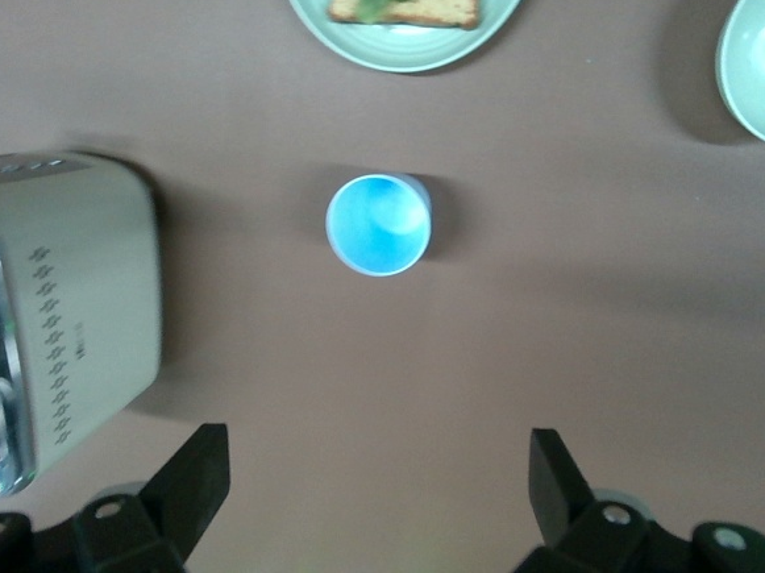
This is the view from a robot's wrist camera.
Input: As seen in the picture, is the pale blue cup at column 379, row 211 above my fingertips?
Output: yes
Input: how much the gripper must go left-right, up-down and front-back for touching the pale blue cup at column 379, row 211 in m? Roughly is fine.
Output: 0.02 to the left / 0.08 up / 0.30 forward
